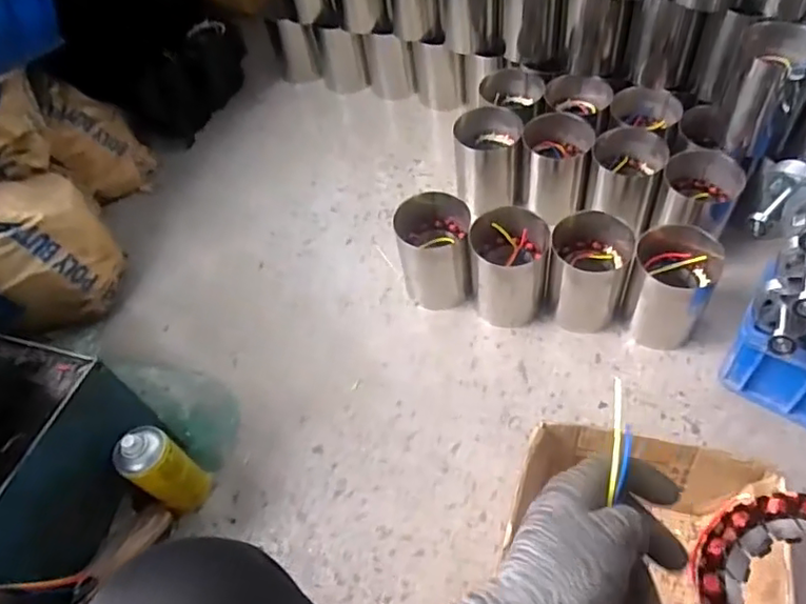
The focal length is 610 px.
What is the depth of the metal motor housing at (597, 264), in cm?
97.0
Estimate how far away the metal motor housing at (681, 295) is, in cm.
92.0
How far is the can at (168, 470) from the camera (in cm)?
81.5
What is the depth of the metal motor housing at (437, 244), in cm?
102.2
